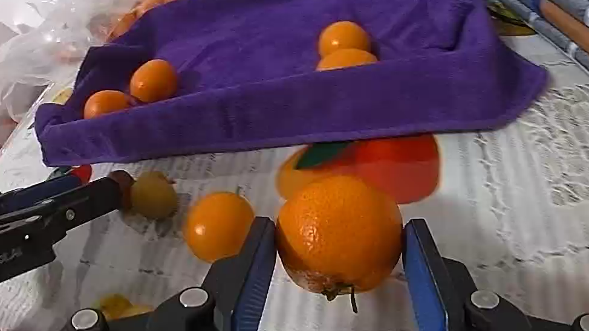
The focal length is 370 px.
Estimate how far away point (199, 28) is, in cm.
36.8
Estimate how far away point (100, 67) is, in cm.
30.3
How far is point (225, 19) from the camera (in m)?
0.36
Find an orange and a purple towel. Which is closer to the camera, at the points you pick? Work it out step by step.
Orange: pixel (340, 231), depth ≈ 10.1 cm
Purple towel: pixel (239, 45), depth ≈ 30.9 cm
Compare the depths: 10.1 < 30.9
Answer: orange
